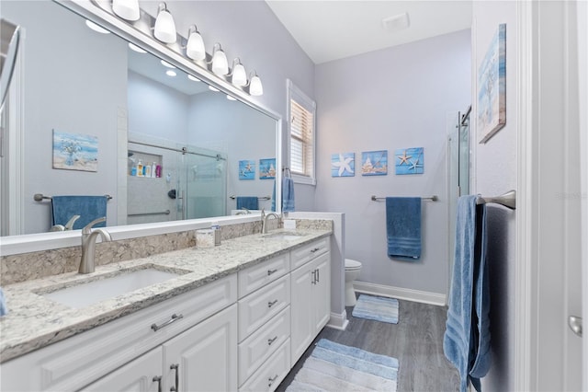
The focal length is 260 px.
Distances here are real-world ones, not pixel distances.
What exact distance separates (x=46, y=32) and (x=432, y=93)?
121 inches

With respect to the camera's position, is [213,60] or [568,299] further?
[213,60]

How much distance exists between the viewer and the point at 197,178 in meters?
1.79

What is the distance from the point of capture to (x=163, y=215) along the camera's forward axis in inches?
59.6

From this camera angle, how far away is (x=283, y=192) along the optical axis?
2.52m

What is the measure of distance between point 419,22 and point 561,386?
2998mm

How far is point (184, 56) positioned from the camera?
154cm

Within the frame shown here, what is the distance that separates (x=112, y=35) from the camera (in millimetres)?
1235

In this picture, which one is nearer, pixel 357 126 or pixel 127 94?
pixel 127 94

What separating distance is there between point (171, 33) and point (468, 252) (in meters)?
1.68

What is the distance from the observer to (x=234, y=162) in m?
2.14

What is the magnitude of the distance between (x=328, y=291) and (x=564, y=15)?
81.7 inches

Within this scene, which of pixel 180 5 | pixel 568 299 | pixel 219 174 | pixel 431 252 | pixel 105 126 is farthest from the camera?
pixel 431 252

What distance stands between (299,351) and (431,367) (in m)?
0.90

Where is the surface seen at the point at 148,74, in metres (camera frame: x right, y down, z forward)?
(-0.80, -0.67, 1.43)

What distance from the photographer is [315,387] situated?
1.54 meters

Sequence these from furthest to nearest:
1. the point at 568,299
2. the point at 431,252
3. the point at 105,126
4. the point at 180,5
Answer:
the point at 431,252 → the point at 180,5 → the point at 105,126 → the point at 568,299

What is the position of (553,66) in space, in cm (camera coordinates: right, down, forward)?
(57, -28, 57)

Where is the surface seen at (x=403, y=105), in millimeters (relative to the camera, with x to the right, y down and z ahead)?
(1241, -1023, 2932)

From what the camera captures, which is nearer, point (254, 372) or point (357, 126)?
point (254, 372)

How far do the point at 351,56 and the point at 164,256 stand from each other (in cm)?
306

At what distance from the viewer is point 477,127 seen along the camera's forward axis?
1244 mm

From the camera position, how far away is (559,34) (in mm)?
567
